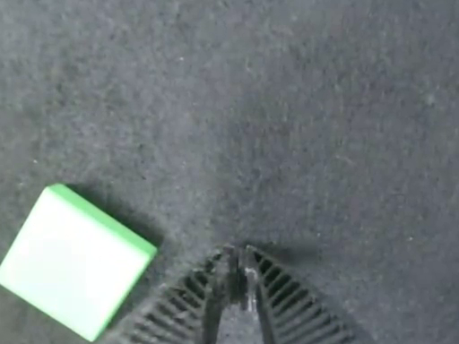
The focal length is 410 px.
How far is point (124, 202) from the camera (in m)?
0.12
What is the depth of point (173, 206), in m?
0.12
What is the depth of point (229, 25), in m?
0.11
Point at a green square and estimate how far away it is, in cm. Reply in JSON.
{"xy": [75, 262], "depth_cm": 11.9}
